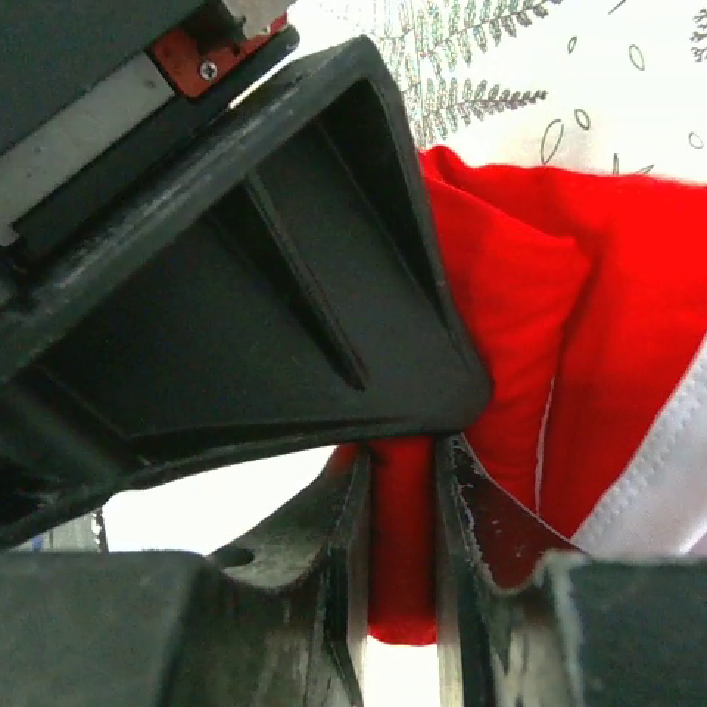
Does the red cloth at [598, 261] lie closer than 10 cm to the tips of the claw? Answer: Yes
